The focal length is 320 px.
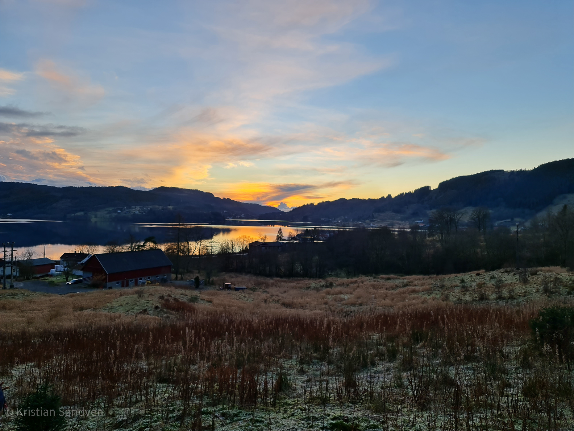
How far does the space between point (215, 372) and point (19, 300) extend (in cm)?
3324

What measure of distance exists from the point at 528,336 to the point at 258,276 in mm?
61694

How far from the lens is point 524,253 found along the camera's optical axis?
168 ft

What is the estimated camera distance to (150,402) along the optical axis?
187 inches

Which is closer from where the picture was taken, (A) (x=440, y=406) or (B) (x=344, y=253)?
(A) (x=440, y=406)

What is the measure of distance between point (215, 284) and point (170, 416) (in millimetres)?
48805

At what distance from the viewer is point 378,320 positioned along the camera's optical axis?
35.6 feet

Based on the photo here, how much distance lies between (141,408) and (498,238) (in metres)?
63.2

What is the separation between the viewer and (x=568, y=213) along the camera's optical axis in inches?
1951

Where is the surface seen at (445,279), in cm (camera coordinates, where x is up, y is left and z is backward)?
(-704, -1746, -3519)

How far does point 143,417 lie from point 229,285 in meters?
43.1

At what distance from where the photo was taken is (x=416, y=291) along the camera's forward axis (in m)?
29.5

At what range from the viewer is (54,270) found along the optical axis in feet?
238

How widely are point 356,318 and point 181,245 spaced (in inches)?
2343

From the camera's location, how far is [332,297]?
3139 centimetres

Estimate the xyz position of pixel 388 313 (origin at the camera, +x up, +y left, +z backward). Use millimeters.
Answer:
(-4118, -4271, -13477)

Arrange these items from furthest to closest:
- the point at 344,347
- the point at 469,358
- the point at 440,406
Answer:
the point at 344,347, the point at 469,358, the point at 440,406

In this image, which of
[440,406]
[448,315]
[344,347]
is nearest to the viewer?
[440,406]

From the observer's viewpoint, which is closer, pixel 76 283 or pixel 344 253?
pixel 76 283

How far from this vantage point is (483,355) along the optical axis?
6059mm

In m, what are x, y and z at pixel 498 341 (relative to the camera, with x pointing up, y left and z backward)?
(-2.68, -4.51, -6.81)

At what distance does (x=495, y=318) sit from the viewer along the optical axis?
8.41m
